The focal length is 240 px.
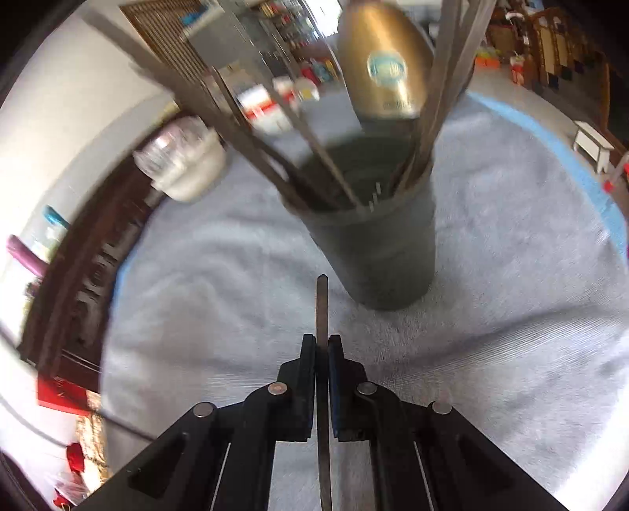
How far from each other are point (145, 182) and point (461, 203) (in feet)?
2.393

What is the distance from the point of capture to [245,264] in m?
0.238

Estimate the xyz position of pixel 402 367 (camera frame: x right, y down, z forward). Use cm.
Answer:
(5.1, 5.4, 13.2)

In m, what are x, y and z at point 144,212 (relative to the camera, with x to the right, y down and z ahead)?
(-0.478, -0.180, 0.521)

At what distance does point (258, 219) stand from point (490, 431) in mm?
291

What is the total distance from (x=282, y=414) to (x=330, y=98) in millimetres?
606

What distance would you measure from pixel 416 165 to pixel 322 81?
13.323 feet

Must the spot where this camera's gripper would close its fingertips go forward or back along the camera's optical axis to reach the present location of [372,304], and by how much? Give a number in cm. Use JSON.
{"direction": "forward", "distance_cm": 2.6}

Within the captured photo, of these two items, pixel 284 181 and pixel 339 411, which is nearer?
pixel 339 411

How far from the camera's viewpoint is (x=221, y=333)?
203mm

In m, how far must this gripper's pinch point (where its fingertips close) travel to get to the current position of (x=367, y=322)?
0.043

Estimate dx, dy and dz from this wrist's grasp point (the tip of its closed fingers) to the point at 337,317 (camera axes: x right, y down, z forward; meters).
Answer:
(0.012, -0.008, 0.039)

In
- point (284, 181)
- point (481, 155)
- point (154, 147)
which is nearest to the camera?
point (284, 181)

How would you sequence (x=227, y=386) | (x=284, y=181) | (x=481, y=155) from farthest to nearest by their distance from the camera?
(x=481, y=155), (x=227, y=386), (x=284, y=181)

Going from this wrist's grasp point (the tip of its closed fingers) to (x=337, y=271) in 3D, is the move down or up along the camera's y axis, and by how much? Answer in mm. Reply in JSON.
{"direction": "up", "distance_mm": 40}

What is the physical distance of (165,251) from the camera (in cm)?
34.9

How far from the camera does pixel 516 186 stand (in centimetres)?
15.8

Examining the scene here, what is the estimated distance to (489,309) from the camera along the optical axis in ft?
0.413

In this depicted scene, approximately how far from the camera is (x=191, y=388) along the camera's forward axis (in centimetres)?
18.3

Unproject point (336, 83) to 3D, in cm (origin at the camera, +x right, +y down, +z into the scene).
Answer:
(25.8, -278.5, 263.0)

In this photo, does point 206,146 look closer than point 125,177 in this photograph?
Yes

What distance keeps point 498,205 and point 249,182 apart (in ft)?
1.064

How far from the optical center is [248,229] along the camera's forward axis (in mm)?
268

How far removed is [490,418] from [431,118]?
0.153 meters

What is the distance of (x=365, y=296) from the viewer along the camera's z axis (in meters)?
0.150

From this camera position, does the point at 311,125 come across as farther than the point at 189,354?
Yes

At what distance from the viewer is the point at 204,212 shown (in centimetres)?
35.3
